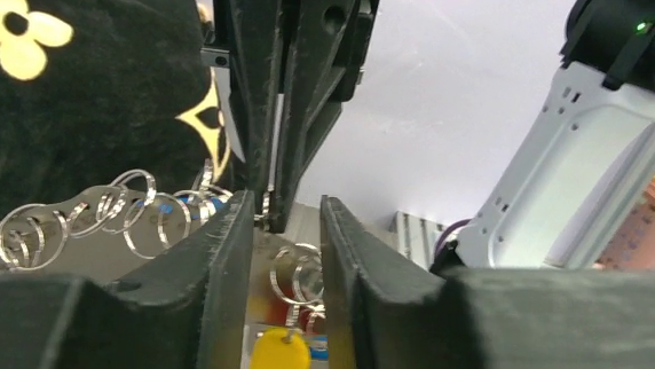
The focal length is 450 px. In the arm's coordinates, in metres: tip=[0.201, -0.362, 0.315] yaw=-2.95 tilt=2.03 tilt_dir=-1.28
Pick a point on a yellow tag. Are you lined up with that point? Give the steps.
Yellow tag: at (282, 358)
Where the gripper would land if it went straight down: (269, 265)
Offset right in the picture ≈ 0.009 m
Offset up in the picture ≈ -0.023 m
Picture right, in the arm's axes = (cos(yaw), sin(yaw)) = (cos(-2.95), sin(-2.95)) = (-0.982, -0.190)
Picture up, in the arm's axes = (-sin(yaw), cos(yaw)) = (0.190, -0.982)
Move = offset right × picture right + offset up × picture up = 0.009 × (-0.982, -0.190) + (-0.023) × (0.190, -0.982) = (-0.013, 0.021) m
Goal = tip + move = (0.201, -0.362) + (-0.013, 0.021) = (0.188, -0.341) m
Length of the move = √((-0.013)² + 0.021²) = 0.025 m
Lined up (within 0.02 m)? 0.025 ≥ 0.02, so no
